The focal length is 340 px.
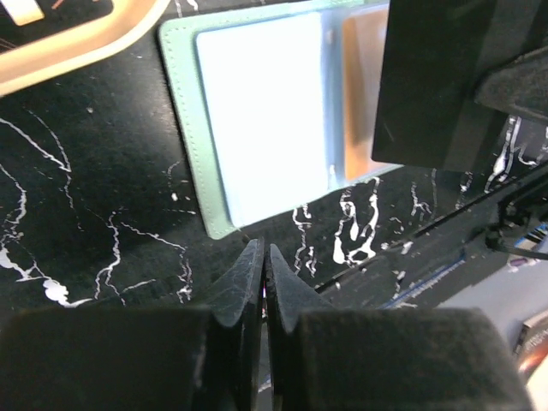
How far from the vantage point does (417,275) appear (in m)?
0.316

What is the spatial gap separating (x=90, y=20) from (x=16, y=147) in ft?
0.179

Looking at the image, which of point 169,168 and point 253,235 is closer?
point 169,168

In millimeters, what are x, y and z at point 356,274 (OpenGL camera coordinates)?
(71, -53, -268)

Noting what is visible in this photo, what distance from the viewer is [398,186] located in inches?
9.50

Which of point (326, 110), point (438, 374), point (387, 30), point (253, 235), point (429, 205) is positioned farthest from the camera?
point (429, 205)

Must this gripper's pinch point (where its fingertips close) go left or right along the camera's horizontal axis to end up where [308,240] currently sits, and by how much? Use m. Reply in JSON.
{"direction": "right", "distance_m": 0.029}

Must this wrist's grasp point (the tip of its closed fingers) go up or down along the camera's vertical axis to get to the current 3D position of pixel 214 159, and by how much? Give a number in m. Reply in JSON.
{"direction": "up", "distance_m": 0.042}

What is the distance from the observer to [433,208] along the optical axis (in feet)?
0.906

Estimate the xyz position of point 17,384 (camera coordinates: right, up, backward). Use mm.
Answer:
(-22, -16, -30)

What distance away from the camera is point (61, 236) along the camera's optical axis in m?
0.147

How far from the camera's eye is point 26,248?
0.465 ft

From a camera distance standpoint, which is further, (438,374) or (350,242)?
(350,242)

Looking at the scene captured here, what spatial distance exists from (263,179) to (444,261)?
0.795 ft

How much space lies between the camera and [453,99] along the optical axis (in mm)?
141

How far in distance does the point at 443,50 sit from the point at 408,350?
135 mm

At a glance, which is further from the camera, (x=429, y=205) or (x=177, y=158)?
(x=429, y=205)

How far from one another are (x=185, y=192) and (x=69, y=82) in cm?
6.6

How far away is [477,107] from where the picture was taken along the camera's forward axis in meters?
0.139

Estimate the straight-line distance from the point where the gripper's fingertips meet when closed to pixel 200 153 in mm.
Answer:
54

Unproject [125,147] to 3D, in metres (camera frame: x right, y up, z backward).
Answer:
(-0.061, 0.026, -0.143)

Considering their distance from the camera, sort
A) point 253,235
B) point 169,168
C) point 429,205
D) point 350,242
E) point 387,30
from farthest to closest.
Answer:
point 429,205
point 350,242
point 253,235
point 169,168
point 387,30

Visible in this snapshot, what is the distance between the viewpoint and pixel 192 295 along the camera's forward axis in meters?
0.197

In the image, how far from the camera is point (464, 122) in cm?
14.6

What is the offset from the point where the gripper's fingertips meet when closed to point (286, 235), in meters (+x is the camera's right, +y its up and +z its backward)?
(0.013, 0.002, -0.061)

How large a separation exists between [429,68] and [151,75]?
11.3 centimetres

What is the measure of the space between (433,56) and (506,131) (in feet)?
0.644
